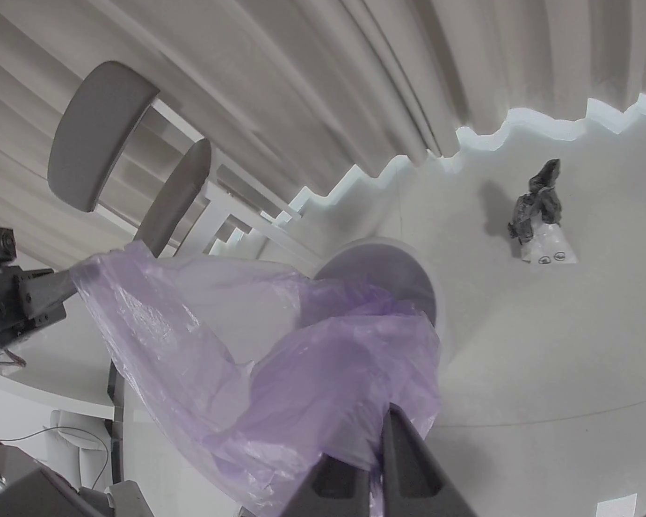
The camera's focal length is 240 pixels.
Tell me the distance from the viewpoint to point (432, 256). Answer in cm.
52.3
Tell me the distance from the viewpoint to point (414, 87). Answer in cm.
45.0
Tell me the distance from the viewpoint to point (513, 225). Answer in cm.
35.7
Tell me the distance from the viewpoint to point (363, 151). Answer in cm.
66.0
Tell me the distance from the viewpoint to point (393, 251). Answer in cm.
33.1
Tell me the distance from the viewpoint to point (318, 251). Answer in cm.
78.1
